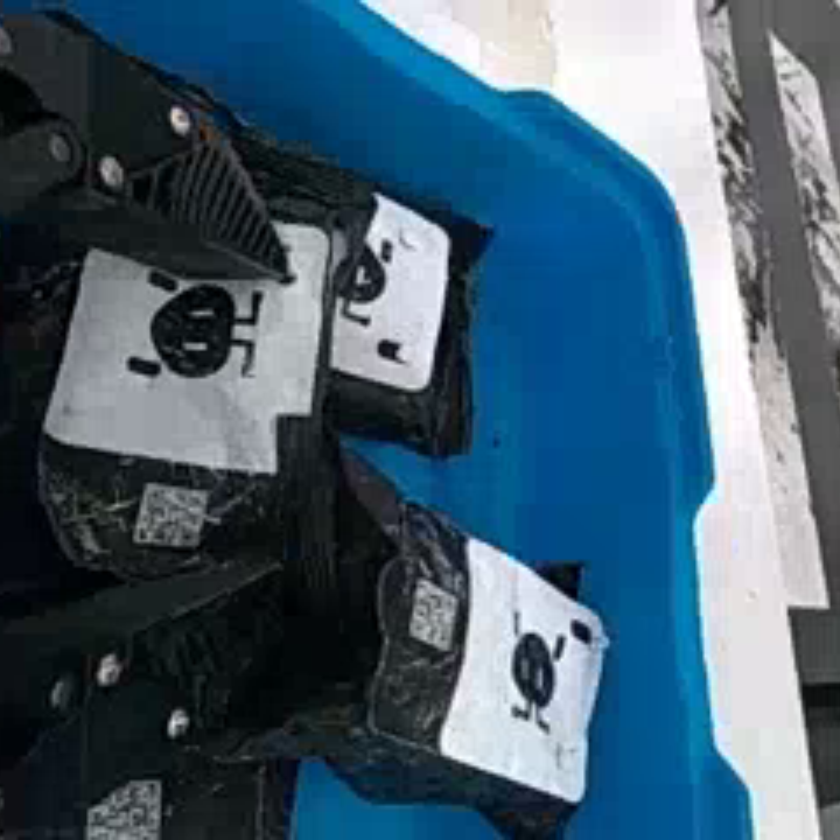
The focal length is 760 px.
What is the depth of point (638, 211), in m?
0.28
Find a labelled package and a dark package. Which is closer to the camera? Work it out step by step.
Labelled package: at (400, 330), depth ≈ 21.7 cm
Dark package: at (411, 743), depth ≈ 15.7 cm
Compare the depths: 15.7 < 21.7
Closer: dark package
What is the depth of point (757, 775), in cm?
35.2
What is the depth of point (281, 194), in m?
0.20
